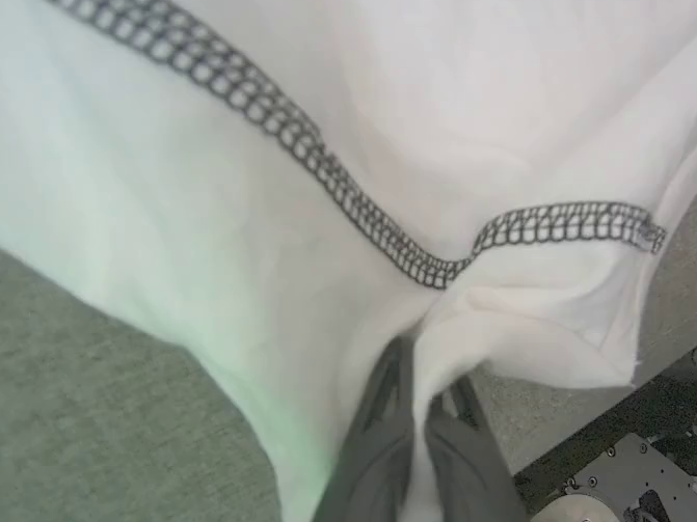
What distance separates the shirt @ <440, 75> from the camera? About 11.8 centimetres
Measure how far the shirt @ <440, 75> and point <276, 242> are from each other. About 5.8 centimetres
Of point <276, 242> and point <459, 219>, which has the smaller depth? Point <276, 242>
